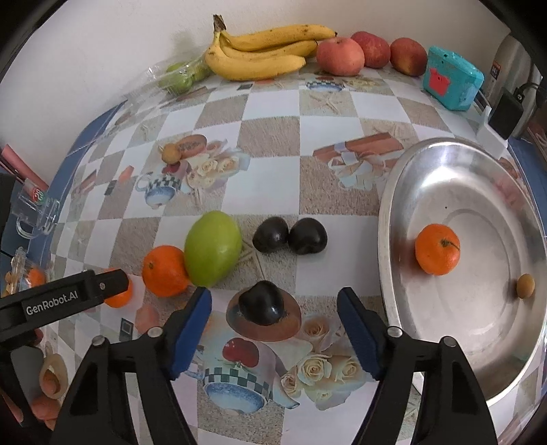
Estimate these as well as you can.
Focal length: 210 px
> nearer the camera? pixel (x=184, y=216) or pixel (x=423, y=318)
pixel (x=423, y=318)
